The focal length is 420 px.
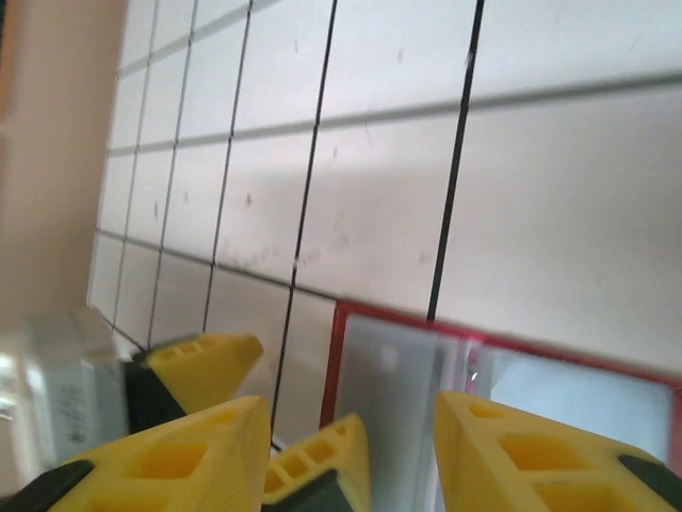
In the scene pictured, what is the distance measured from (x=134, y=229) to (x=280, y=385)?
0.942 feet

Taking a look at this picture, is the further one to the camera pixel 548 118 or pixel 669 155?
pixel 548 118

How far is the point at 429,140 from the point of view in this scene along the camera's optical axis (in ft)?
0.66

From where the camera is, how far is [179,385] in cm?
23.1

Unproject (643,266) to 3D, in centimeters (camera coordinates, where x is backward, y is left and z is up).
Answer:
(-13.8, -10.0, -0.2)

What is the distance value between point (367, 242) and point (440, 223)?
4.4 centimetres

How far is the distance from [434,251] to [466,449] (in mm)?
131

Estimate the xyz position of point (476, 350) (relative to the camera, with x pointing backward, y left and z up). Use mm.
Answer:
(-174, -56, -37)

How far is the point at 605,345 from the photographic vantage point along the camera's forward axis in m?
0.14

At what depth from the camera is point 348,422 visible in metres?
0.18

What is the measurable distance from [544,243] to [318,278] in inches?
4.98

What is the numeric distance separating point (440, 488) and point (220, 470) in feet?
0.48

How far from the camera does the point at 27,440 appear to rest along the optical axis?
0.13 metres

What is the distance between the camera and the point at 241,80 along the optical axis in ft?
1.06

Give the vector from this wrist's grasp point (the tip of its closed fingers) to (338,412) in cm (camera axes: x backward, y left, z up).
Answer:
(-13.2, 0.3, -4.7)

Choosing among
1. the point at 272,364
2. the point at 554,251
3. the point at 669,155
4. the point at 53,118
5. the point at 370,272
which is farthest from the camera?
the point at 53,118

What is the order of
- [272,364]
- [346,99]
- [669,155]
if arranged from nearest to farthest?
[669,155]
[346,99]
[272,364]

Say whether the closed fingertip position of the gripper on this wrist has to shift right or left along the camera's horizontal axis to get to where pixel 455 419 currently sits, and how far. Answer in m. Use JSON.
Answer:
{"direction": "right", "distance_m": 0.019}

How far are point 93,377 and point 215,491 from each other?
9.5cm

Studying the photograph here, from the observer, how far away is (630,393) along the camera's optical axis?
13.6 cm

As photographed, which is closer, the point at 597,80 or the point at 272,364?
the point at 597,80

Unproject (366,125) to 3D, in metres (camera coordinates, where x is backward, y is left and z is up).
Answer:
(-0.230, -0.014, 0.074)

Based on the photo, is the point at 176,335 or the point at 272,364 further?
the point at 176,335

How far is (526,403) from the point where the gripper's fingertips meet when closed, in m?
0.10

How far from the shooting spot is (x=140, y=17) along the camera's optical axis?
0.49 meters

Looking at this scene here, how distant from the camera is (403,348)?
0.20 meters

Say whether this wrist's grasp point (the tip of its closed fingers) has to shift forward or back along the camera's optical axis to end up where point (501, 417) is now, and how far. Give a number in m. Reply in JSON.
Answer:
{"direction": "back", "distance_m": 0.018}
